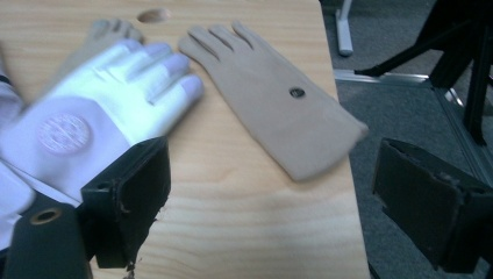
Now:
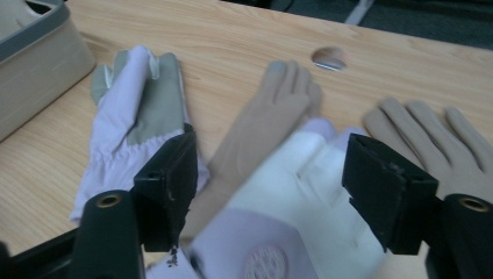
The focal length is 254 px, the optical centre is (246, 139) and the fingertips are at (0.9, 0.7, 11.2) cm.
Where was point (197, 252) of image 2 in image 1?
out of view
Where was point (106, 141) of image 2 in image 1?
out of view
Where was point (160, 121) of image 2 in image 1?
out of view
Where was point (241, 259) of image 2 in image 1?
[34, 127]
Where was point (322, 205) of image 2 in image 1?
[119, 82]
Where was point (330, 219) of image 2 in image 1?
[128, 90]
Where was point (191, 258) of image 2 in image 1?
out of view
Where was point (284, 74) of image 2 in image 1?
[105, 26]
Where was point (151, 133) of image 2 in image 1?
out of view
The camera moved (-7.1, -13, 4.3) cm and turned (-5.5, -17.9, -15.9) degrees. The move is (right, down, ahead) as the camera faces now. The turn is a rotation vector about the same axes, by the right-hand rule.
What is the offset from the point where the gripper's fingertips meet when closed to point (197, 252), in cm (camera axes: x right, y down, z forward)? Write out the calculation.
In image 1: out of view, so can't triangulate
Estimated depth ≈ 16.6 cm
Right of the camera = (x - centre x) · depth / focal length = (197 - 246) · 16.6 / 254 = -3.2 cm
Down from the camera = (y - centre y) · depth / focal length = (252 - 139) · 16.6 / 254 = 7.4 cm
Offset = (right, down, depth) - fingertips = (-3.2, 7.4, 16.6) - (0.9, 0.7, 11.2) = (-4.1, 6.7, 5.4) cm
Between the fingers? no
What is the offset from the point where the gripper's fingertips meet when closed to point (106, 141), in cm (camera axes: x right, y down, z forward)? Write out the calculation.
In image 1: out of view, so can't triangulate
Estimated depth ≈ 24.3 cm
Right of the camera = (x - centre x) · depth / focal length = (106 - 246) · 24.3 / 254 = -13.4 cm
Down from the camera = (y - centre y) · depth / focal length = (141 - 139) · 24.3 / 254 = 0.2 cm
Offset = (right, down, depth) - fingertips = (-13.4, 0.2, 24.3) - (0.9, 0.7, 11.2) = (-14.3, -0.5, 13.1) cm
Between the fingers? no
